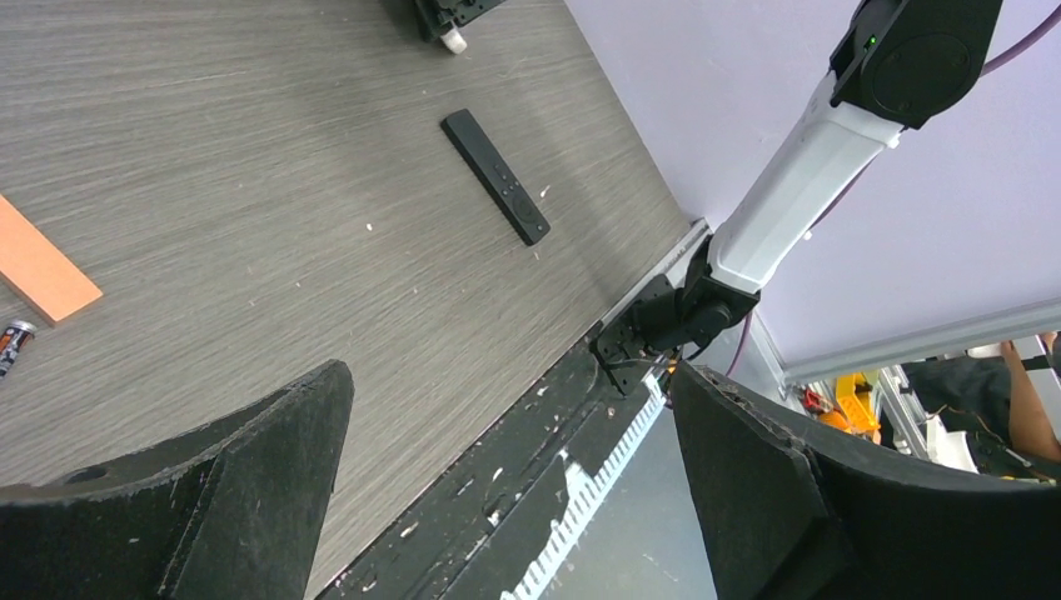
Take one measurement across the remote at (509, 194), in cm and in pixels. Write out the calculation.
Physical span ≈ 15.0 cm
Edge pixels: (452, 114), (541, 238)
Span in the image = √((541 - 452)² + (238 - 114)²) = 153 px
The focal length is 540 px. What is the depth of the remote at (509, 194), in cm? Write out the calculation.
Depth = focal length · physical span / span in the image = 540 · 15.0 / 153 = 52.9 cm
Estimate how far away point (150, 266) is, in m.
0.318
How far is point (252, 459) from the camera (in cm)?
8.7
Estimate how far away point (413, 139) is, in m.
0.495
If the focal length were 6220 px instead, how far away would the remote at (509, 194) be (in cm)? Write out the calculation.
Depth = focal length · physical span / span in the image = 6220 · 15.0 / 153 = 609.8 cm
